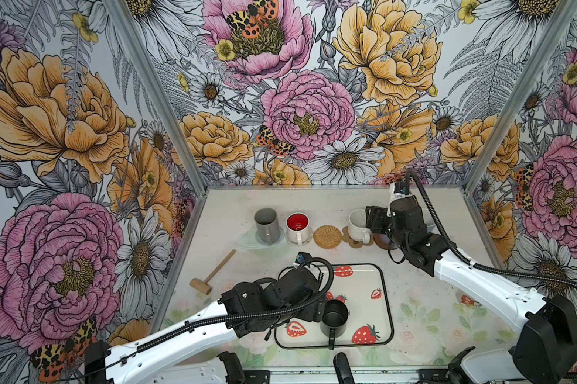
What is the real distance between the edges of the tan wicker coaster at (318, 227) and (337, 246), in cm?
10.8
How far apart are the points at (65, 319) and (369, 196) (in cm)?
102.1
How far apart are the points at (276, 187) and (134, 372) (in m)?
0.940
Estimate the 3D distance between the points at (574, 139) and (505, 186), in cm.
30.6
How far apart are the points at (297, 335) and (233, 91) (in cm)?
82.3
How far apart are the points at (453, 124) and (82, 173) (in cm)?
115.3
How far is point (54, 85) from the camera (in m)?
0.592
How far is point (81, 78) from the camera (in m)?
0.657
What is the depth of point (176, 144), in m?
1.066
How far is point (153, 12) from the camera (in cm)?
78.6
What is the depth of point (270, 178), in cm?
126.0
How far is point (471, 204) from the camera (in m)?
1.258
